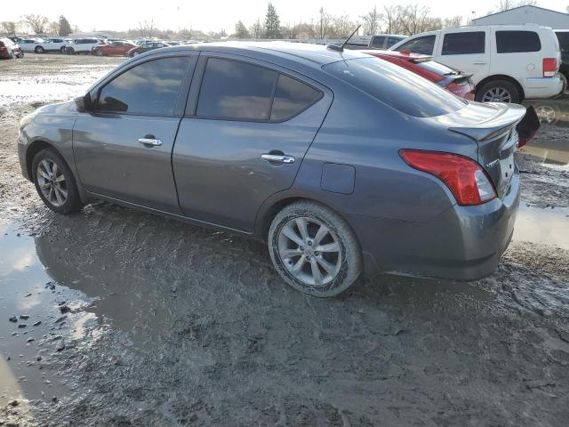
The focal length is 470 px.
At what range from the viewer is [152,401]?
241 cm

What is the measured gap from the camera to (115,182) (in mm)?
4121

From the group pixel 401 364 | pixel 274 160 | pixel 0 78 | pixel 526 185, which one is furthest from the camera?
pixel 0 78

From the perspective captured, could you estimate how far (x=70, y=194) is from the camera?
15.1 feet

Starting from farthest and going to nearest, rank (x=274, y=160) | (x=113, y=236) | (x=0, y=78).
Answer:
(x=0, y=78) → (x=113, y=236) → (x=274, y=160)

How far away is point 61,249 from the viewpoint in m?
4.09

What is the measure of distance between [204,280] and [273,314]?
0.70m

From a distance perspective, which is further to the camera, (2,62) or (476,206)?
(2,62)

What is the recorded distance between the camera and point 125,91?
404 cm

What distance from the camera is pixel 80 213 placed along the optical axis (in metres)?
4.85

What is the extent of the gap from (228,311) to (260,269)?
2.04 feet

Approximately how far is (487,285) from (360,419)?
1669mm

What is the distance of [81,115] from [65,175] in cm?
65

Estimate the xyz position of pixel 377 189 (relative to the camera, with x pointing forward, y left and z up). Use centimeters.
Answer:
(281, -56, 14)

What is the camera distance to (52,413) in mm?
2363

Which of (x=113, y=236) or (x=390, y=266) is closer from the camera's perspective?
(x=390, y=266)

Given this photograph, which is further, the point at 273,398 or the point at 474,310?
the point at 474,310

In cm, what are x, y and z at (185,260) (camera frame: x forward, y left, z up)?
(387, 82, -38)

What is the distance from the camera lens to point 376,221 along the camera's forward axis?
2.88 metres

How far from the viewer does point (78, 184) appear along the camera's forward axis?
447 cm

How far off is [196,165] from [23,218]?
240 centimetres

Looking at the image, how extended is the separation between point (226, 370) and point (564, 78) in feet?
40.4

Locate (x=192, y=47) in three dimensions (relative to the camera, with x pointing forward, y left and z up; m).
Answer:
(3.74, 0.73, 1.32)
